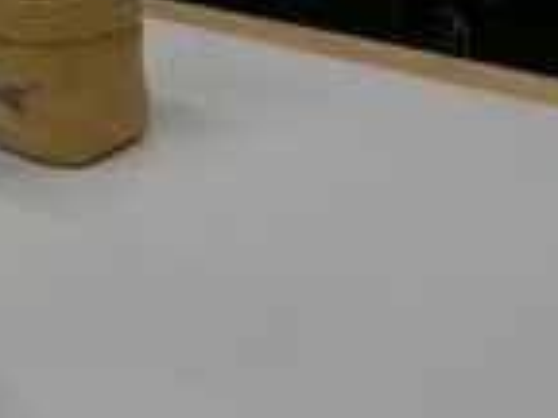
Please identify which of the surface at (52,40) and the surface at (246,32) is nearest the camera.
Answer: the surface at (52,40)
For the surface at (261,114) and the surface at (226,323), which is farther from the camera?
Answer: the surface at (261,114)
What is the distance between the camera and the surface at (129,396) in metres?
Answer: 0.242 m
